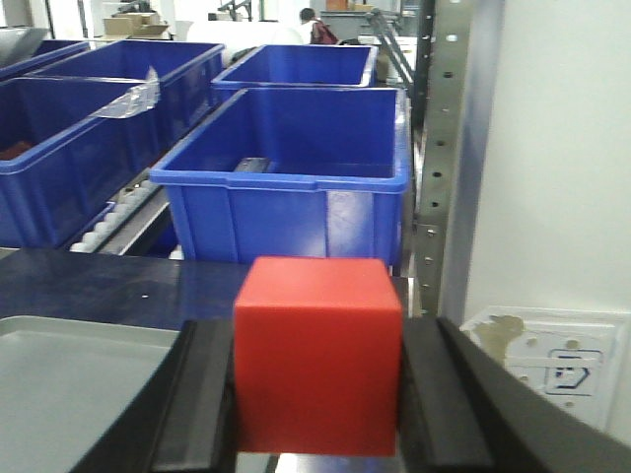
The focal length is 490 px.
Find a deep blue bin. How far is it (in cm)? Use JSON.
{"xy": [274, 66], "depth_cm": 145.4}
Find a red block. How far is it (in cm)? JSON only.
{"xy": [318, 320], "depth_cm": 9.2}
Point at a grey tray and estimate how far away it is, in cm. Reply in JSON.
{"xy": [71, 373], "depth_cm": 47.9}
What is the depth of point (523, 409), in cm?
7.4
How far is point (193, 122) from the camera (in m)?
1.31
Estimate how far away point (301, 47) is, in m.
1.44
